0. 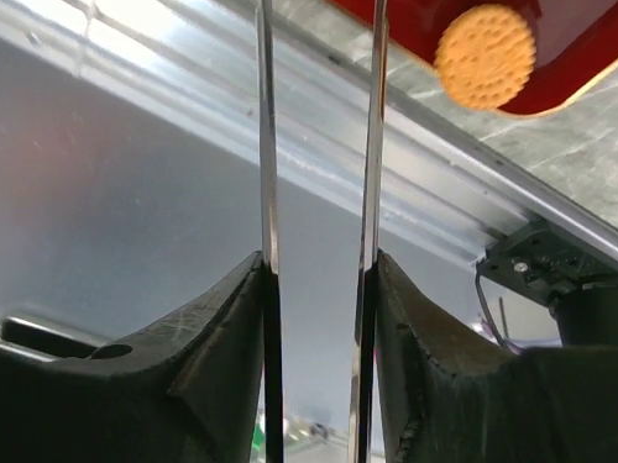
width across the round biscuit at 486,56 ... 49 mm
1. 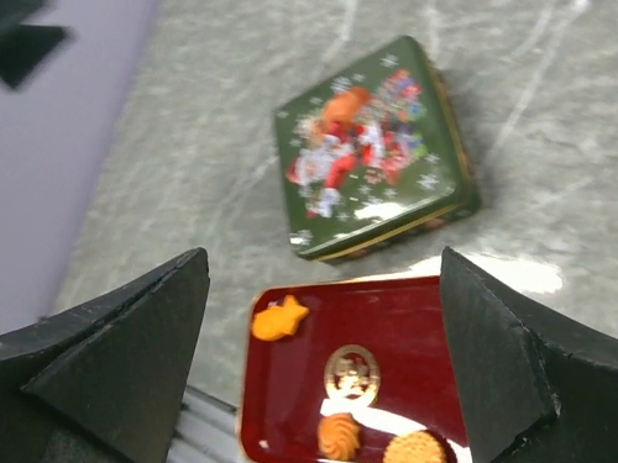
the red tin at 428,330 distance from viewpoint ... 415 mm
